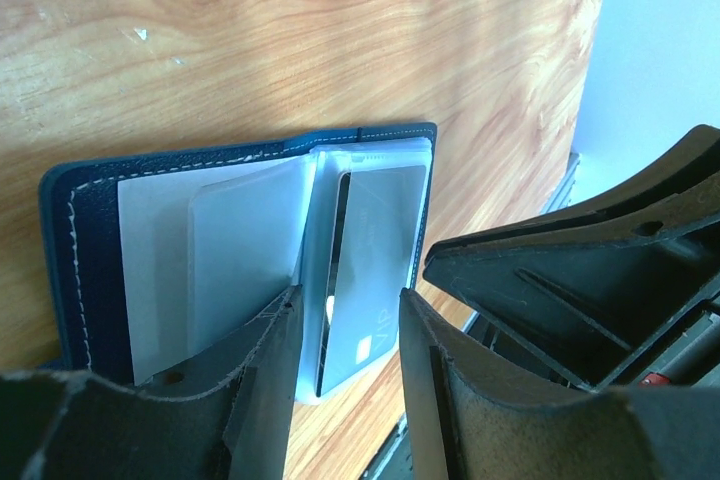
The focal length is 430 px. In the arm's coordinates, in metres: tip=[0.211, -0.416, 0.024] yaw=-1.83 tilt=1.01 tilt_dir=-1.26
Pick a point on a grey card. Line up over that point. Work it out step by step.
Grey card: pixel (376, 260)
Spot straight below the gripper: (340, 291)
Gap right in the picture ≈ 0.022 m
Gap up in the picture ≈ 0.005 m
Picture right, in the arm's axes = (cos(yaw), sin(yaw)) = (cos(-1.83), sin(-1.83)) = (-0.256, -0.967)
Picture up, in the arm's axes = (-sin(yaw), cos(yaw)) = (0.967, -0.256)
Move = gap right * picture right + gap up * picture up = 0.022 * (-0.256, -0.967) + 0.005 * (0.967, -0.256) = (-0.001, -0.023) m
New position = tip + move = (0.211, -0.416) + (-0.001, -0.023) = (0.210, -0.439) m
Distance to move = sqrt((-0.001)^2 + (-0.023)^2) = 0.023 m
Lined up before the move (within 0.02 m)? 0.023 >= 0.02, so no
